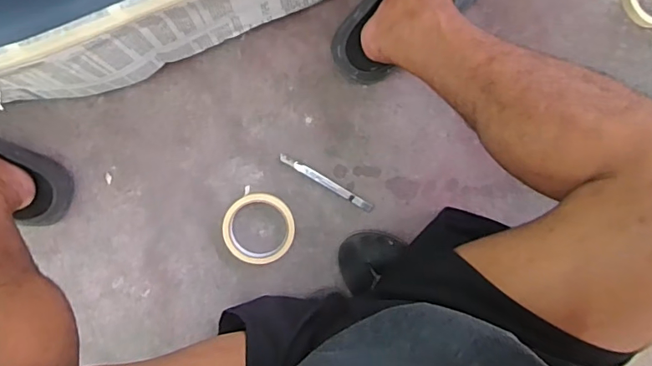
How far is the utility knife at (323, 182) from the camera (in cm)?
68.4
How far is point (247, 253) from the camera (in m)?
0.662
